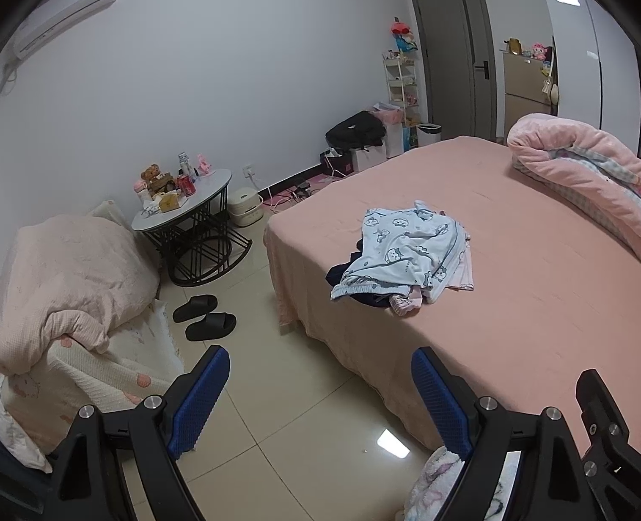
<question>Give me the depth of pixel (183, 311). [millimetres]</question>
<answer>1231</answer>
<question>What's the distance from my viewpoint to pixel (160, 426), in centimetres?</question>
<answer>5.8</answer>
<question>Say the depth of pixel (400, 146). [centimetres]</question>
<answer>225.7</answer>
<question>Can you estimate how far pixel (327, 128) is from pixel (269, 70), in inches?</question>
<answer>29.6</answer>
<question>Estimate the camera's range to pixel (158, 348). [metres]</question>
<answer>1.003</answer>
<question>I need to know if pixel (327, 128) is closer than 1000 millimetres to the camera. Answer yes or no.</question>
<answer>no</answer>
